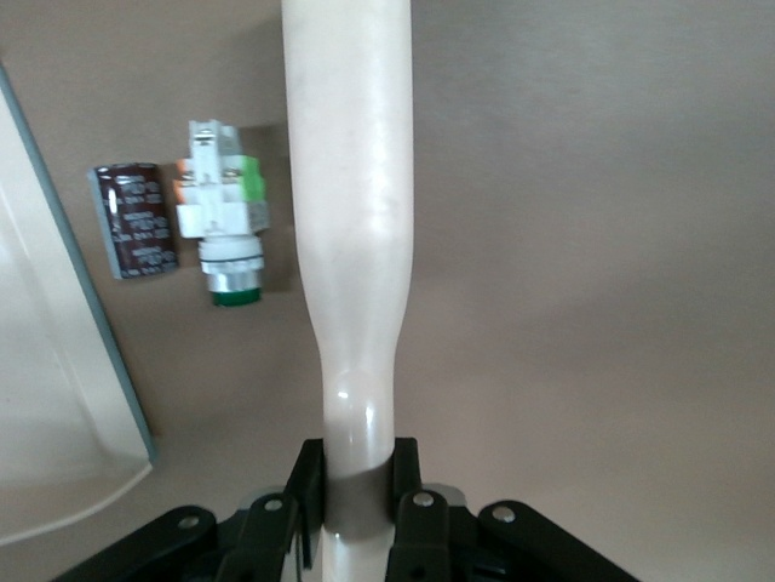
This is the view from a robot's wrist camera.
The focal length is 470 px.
Actual length of the small dark block, please. Use cm.
Answer: 5.2 cm
Which of the two, the beige brush or the small dark block, is further from the camera?
Answer: the small dark block
